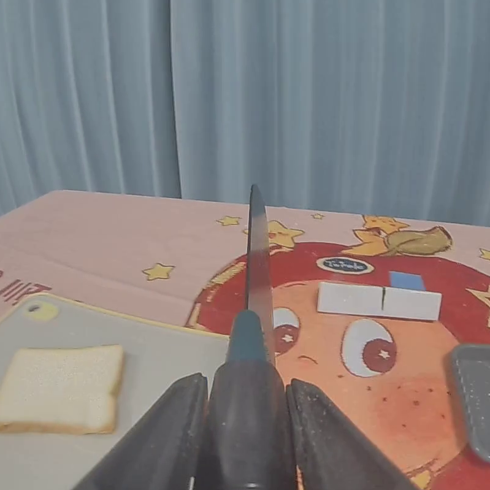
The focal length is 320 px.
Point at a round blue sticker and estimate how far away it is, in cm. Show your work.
Location: (345, 266)
Edges: (316, 262), (374, 268)
Size in the image = sqrt((374 - 316)^2 + (268 - 262)^2) = 58 px
Physical size ≈ 7.1 cm
Distance = focal length * physical size / size in the image = 320 * 7.1 / 58 = 39.2 cm
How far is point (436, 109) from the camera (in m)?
0.827
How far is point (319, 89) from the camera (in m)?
0.903
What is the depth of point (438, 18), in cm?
72.3
